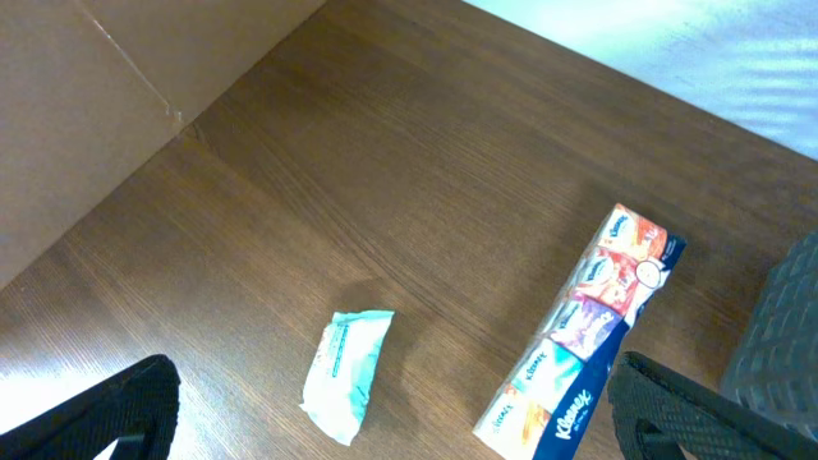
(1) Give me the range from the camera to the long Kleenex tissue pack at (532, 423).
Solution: Maybe 34.7 cm.
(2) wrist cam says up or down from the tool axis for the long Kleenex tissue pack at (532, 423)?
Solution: Direction: down.
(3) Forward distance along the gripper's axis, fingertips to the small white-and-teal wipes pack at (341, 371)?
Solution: 22.0 cm more.
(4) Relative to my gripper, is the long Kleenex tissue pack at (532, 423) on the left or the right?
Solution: Right for the long Kleenex tissue pack at (532, 423).
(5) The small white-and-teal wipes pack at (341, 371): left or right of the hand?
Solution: Should be left.
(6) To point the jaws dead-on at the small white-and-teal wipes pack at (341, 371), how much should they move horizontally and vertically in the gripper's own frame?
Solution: Move the gripper 6.4 cm left and 21.6 cm down.
